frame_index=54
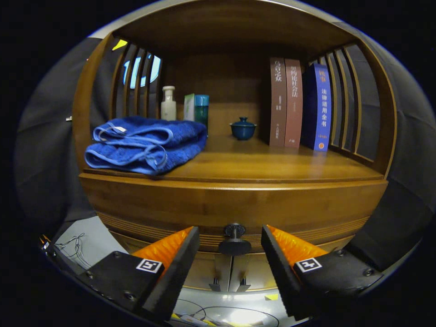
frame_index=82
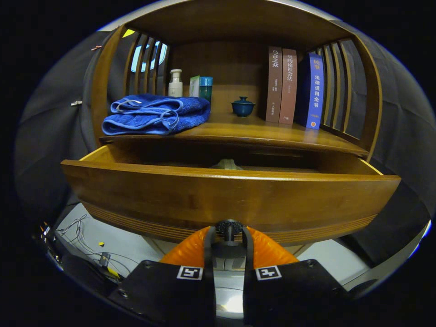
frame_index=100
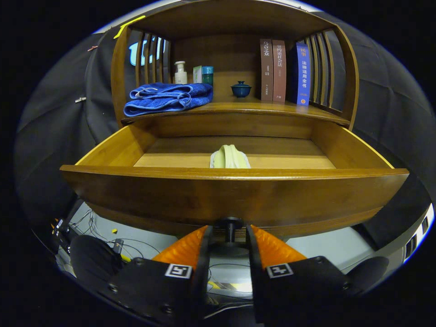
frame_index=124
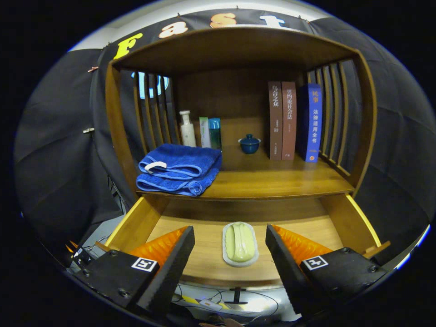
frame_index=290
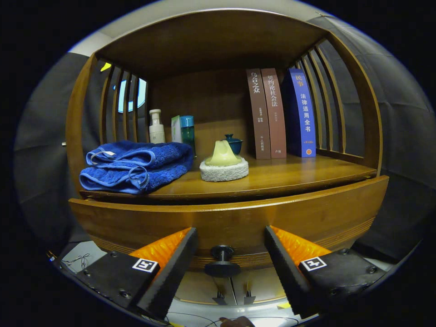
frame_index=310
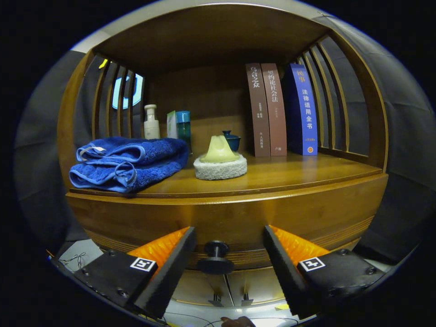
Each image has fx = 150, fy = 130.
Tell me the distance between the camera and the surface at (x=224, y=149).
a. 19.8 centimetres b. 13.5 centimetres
a
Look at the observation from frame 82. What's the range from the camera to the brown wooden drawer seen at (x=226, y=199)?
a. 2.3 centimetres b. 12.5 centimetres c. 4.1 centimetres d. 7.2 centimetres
b
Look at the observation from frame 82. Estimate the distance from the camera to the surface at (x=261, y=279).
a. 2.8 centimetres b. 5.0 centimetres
b
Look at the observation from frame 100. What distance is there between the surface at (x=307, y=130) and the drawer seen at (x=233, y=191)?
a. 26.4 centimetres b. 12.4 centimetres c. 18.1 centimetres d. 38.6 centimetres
d
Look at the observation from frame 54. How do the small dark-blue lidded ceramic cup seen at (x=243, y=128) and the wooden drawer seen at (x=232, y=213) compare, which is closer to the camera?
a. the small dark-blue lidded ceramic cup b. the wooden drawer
b
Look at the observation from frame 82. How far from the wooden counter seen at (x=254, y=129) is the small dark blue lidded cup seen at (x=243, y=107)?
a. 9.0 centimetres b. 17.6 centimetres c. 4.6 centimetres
b
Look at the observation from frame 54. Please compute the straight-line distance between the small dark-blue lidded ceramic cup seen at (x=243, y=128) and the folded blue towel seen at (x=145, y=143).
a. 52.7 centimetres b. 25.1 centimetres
b
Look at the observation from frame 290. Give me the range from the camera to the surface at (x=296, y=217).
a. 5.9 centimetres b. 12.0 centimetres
b
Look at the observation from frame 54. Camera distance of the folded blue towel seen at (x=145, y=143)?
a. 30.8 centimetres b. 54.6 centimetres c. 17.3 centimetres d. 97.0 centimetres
c
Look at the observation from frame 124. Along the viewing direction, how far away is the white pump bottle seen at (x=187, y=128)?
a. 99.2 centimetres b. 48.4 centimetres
b
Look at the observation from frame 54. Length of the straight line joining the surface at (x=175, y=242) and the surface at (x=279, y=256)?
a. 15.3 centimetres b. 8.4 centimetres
b
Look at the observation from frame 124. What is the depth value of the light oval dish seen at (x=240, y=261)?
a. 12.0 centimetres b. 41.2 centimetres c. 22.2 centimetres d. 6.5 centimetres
c
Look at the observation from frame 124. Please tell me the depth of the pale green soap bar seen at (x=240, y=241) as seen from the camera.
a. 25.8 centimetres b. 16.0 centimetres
a
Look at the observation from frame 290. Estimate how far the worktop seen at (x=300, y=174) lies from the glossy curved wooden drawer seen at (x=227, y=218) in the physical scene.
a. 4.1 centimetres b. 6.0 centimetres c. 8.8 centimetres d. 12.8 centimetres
d
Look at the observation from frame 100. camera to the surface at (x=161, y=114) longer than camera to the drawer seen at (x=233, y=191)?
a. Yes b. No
a
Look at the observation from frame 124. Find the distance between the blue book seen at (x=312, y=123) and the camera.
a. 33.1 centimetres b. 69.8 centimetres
a
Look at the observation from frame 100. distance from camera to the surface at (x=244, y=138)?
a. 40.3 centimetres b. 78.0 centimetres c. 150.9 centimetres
a
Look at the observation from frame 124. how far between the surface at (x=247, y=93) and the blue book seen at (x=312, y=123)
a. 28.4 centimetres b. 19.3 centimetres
a
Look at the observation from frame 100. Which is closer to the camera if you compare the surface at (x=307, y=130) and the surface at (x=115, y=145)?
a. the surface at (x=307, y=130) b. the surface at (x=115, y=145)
b
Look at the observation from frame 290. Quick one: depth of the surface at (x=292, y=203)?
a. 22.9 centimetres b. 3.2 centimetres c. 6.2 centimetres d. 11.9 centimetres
d
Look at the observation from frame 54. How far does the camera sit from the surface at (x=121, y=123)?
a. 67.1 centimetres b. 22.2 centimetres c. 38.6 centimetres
b
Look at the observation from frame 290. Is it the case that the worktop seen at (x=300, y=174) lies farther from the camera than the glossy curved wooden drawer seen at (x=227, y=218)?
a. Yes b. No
a
